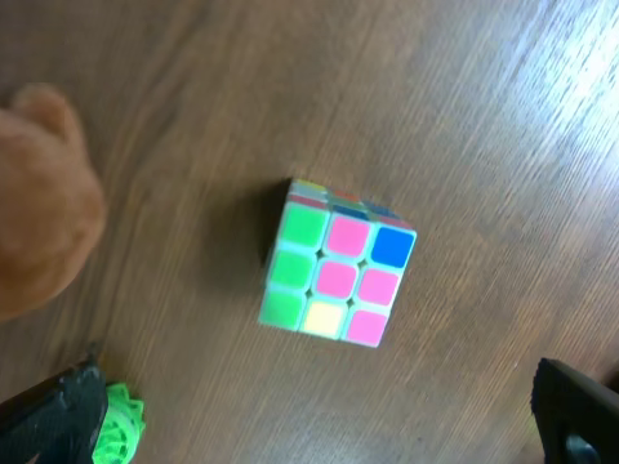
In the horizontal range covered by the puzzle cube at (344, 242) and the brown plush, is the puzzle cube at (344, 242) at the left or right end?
Right.
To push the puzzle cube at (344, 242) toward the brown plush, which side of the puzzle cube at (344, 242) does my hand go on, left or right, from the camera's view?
Right.
